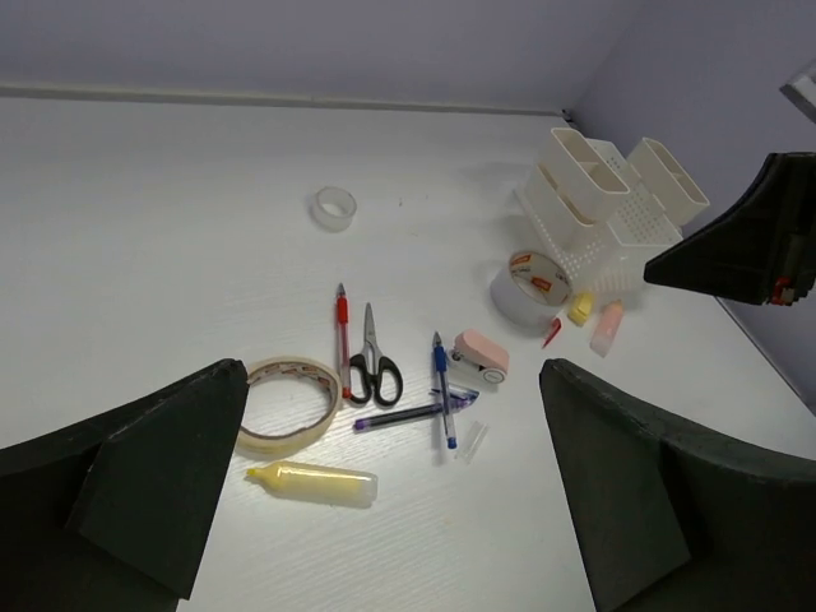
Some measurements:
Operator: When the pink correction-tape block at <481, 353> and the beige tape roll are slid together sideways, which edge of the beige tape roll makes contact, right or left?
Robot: right
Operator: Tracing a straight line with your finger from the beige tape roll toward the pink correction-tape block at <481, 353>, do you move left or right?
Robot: right
